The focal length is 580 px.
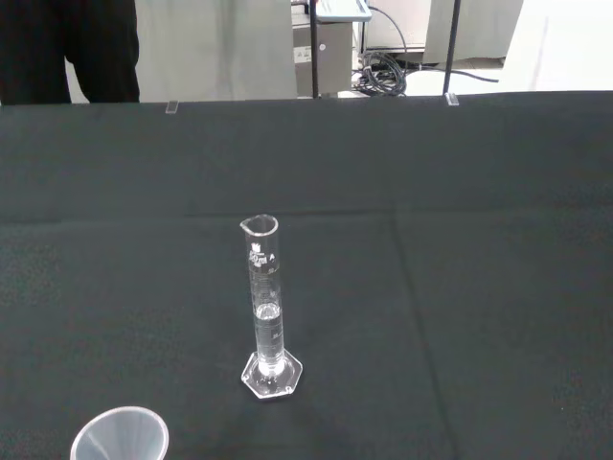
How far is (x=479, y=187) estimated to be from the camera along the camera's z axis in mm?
844

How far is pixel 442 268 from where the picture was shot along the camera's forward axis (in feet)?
2.35

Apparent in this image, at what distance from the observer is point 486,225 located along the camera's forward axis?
2.552 ft

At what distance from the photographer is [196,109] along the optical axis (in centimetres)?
102.5

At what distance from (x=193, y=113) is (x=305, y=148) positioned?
8.79 inches

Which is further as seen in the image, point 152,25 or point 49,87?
point 152,25

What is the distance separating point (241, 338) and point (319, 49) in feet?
5.99

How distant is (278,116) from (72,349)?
54.0 centimetres

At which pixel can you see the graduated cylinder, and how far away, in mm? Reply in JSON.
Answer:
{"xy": [265, 308], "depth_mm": 519}

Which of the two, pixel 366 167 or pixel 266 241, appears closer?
pixel 266 241

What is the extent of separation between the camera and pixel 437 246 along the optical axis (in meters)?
0.75

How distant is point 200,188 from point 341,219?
0.21 metres

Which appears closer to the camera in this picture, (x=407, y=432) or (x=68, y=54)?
(x=407, y=432)

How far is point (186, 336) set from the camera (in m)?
0.63

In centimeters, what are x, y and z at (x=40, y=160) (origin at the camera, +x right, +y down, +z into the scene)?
(-41.0, -10.8, 90.3)

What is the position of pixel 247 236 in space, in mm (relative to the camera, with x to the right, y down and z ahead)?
(-49, 4, 468)

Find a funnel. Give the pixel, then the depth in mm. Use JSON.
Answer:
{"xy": [121, 436], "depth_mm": 417}

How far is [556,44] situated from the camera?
1734 mm

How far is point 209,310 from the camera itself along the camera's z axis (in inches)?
26.14
